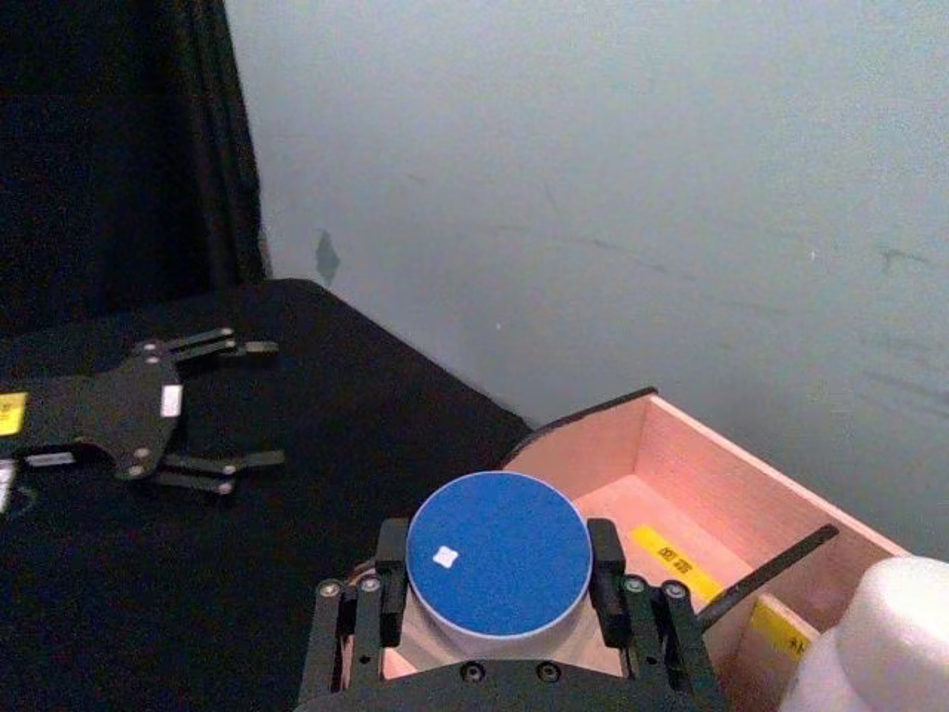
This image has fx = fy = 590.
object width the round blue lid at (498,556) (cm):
4.6
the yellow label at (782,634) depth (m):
0.211
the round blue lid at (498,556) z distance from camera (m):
0.144
